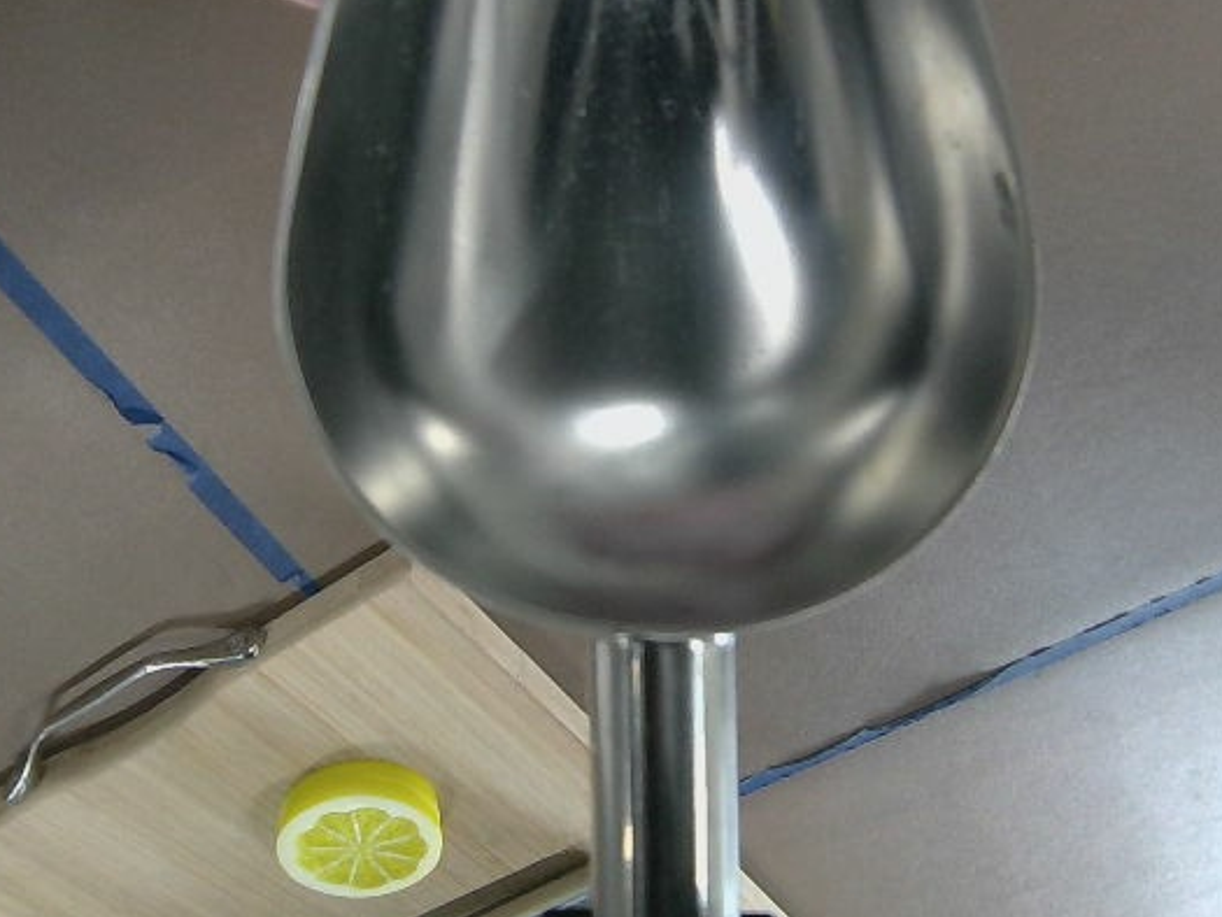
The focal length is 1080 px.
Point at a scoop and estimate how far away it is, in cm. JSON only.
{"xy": [655, 261], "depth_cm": 9.4}
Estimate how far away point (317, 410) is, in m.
0.115
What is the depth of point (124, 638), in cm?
36.9
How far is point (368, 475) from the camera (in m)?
0.111
